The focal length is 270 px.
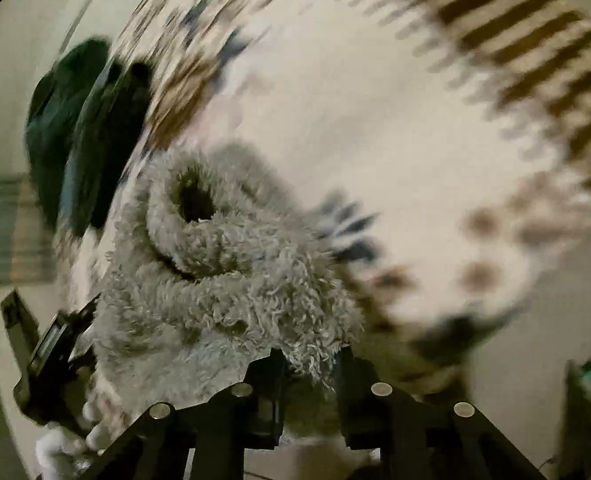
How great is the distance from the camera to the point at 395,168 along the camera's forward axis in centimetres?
19.5

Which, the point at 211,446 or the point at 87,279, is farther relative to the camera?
the point at 87,279

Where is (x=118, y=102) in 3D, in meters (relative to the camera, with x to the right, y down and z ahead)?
(-0.303, -0.244, 0.349)

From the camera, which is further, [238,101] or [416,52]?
[238,101]

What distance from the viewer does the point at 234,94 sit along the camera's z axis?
26.4 cm

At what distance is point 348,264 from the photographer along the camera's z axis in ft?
0.69

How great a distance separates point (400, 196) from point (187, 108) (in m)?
0.29

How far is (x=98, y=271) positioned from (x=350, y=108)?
1.969 feet

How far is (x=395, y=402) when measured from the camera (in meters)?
0.07

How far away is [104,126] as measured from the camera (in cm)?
35.4

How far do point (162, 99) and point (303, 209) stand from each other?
12.83 inches

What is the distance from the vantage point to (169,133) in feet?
1.09

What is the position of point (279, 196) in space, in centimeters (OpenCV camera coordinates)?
(-1.4, -3.8, 23.7)

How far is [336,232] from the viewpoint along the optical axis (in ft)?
0.71

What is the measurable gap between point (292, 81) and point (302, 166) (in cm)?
8.8

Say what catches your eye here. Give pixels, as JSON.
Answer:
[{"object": "pants", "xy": [225, 276]}]

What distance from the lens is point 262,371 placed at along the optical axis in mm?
90

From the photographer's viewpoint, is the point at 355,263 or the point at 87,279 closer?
the point at 355,263
